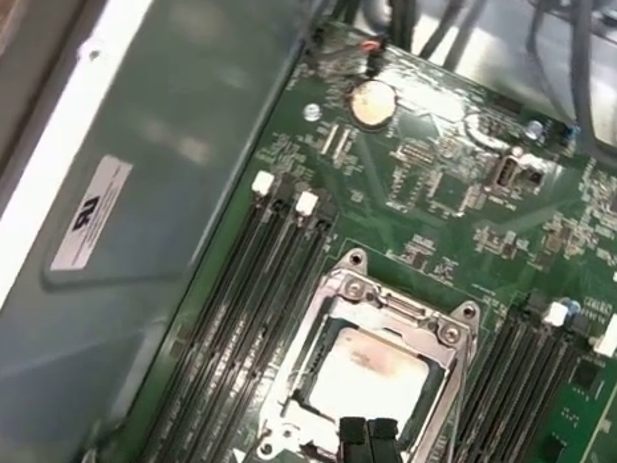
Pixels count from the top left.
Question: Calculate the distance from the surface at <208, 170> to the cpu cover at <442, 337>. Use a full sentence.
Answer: distance from the surface at <208, 170> to the cpu cover at <442, 337> is roughly 12.0 cm

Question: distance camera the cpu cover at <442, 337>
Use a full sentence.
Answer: The cpu cover at <442, 337> is at a depth of 22.5 cm.

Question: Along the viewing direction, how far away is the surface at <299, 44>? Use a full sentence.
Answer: The depth at the surface at <299, 44> is 23.8 cm.

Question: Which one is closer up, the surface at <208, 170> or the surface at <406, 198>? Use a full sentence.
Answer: Of the surface at <208, 170> and the surface at <406, 198>, the camera is closer to the surface at <208, 170>.

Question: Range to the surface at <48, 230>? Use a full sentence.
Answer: The depth at the surface at <48, 230> is 9.7 cm.

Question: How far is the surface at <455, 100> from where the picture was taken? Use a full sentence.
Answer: The distance from the camera to the surface at <455, 100> is 23.8 cm.

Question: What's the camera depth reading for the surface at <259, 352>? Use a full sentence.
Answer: Seen from the camera, the surface at <259, 352> lies at a depth of 23.3 cm.

